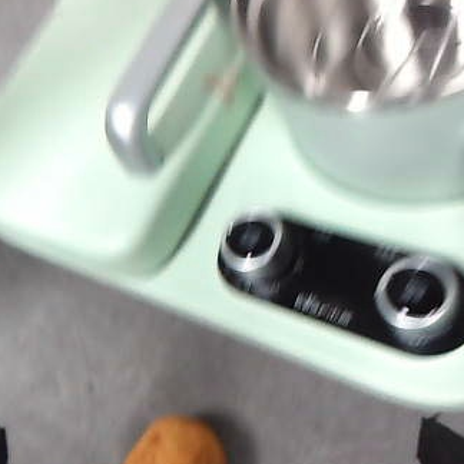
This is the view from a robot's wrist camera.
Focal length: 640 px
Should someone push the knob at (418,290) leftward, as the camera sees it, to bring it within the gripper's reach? yes
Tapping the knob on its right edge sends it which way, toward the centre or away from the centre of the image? toward the centre
